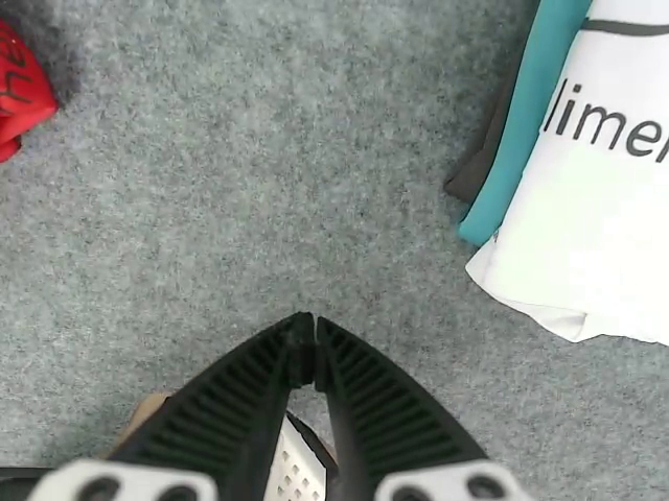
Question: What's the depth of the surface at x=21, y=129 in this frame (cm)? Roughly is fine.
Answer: 19

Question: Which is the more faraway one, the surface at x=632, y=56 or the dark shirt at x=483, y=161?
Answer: dark shirt at x=483, y=161

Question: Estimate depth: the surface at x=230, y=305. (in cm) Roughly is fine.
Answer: 24

